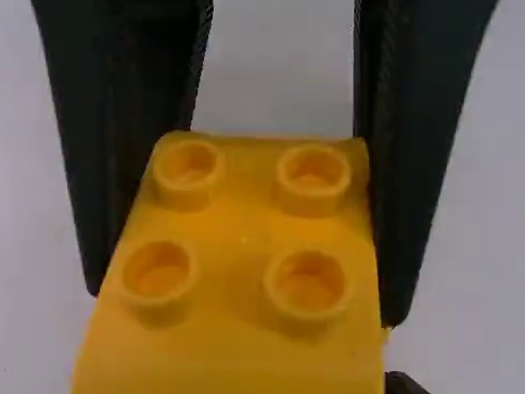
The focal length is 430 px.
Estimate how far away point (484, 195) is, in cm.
13.3
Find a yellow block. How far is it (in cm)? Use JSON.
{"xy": [230, 371], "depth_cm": 4.7}
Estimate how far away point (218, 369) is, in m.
0.047
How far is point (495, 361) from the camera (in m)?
0.107
